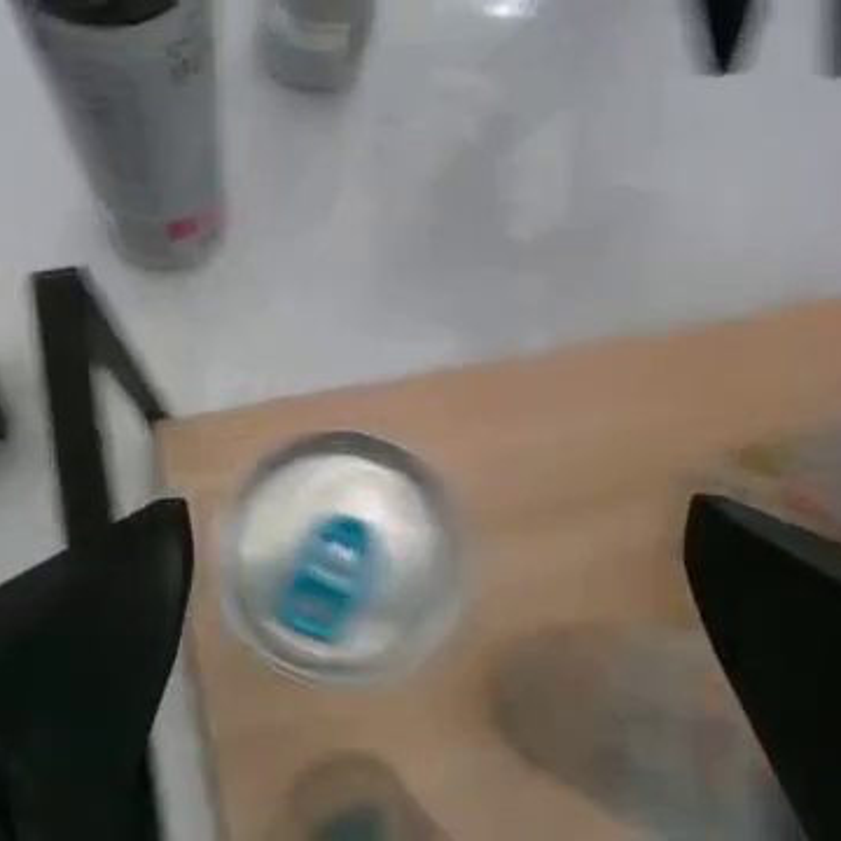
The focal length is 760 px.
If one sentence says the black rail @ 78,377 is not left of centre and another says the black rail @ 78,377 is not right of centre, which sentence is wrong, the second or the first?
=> the first
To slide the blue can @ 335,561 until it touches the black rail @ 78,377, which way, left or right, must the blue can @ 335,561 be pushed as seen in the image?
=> left
